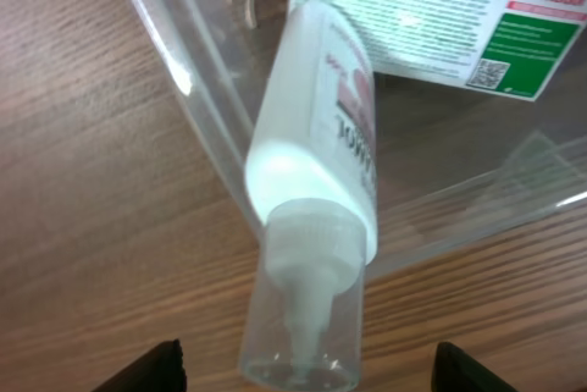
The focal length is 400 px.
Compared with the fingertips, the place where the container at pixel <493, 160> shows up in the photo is higher.
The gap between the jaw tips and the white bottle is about 5.1 centimeters.
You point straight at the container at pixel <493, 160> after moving 10.7 centimeters right and 0.2 centimeters up.
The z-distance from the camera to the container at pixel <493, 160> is 23.1 centimeters.
